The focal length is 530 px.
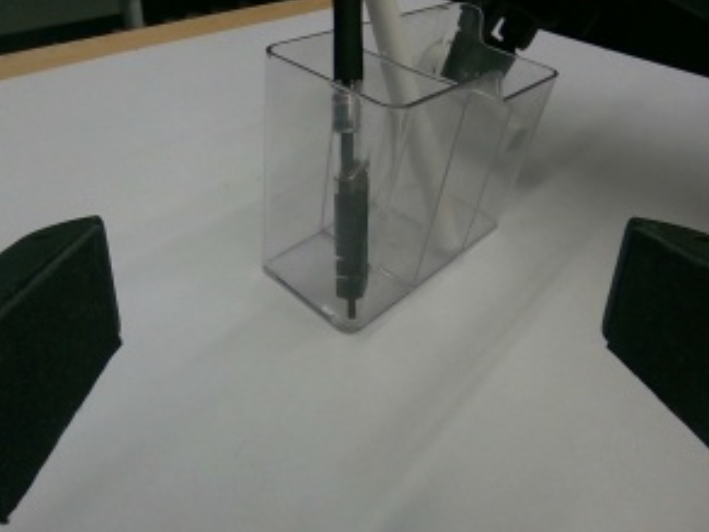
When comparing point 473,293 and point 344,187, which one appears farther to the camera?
point 473,293

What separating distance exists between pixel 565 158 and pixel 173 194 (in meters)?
0.260

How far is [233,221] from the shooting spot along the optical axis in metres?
0.268

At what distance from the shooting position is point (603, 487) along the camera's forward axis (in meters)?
0.183

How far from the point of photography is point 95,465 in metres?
0.164

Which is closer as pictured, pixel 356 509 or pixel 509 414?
pixel 356 509

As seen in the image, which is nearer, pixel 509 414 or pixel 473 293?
pixel 509 414

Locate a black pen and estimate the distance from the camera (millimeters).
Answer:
(349, 201), 185 millimeters

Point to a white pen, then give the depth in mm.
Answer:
(400, 56), 232 mm

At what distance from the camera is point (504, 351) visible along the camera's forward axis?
22.5 centimetres

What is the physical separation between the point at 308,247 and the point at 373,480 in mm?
90

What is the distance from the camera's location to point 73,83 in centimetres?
36.8

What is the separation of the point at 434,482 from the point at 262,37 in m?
0.433

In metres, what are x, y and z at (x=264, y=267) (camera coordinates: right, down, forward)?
(-0.042, 0.001, 0.240)

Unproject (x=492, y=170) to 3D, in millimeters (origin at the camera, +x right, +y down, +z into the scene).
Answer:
(61, -43, 238)

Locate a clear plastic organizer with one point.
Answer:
(463,177)

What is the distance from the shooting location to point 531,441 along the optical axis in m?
0.193

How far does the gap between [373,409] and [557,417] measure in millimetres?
70

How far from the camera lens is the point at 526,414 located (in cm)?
20.2

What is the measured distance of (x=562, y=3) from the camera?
0.310 m
